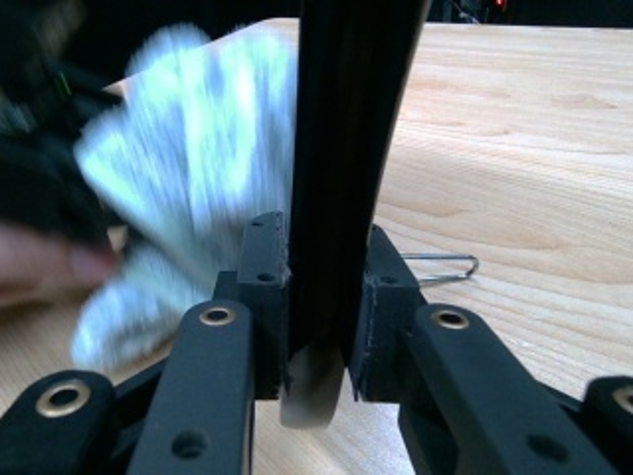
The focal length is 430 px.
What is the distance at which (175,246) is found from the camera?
0.15 m

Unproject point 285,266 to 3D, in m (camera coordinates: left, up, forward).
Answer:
(0.006, -0.006, 0.087)

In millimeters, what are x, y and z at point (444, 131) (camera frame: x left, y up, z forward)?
(-90, 76, 317)

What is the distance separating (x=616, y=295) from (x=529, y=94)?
0.21 meters

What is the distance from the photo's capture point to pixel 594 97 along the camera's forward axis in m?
0.33

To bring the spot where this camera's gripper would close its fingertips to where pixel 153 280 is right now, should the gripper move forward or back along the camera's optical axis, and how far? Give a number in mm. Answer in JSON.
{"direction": "forward", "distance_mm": 50}

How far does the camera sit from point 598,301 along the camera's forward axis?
0.19 meters

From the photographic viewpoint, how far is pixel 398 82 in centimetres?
6.5

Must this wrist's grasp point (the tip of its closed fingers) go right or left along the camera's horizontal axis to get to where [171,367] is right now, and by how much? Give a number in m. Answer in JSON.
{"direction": "left", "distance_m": 0.018}

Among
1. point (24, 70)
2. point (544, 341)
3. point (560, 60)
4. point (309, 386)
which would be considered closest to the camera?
point (309, 386)

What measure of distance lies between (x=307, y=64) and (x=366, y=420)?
0.13 m

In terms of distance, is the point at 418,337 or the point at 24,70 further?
the point at 24,70

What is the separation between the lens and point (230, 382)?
5.8cm

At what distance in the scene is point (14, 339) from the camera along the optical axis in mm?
201

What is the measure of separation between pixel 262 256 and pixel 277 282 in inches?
0.45

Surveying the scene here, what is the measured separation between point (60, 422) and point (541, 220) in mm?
235

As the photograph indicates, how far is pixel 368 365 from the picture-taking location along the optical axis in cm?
8.4

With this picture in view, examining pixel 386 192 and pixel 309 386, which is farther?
pixel 386 192

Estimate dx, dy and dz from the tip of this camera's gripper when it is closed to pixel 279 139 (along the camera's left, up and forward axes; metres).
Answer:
(0.010, 0.042, 0.034)

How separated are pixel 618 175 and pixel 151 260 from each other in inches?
9.96

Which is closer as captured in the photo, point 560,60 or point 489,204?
point 489,204

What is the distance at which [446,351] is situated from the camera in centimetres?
6.8

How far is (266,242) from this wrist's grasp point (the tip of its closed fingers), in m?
0.02

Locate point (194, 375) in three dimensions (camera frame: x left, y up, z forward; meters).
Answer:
(0.017, -0.019, 0.059)

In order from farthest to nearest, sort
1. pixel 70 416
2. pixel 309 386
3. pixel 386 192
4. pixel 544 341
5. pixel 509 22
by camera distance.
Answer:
pixel 509 22
pixel 386 192
pixel 544 341
pixel 309 386
pixel 70 416

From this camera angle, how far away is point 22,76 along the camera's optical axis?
5.15 inches

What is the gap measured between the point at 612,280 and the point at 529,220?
48mm
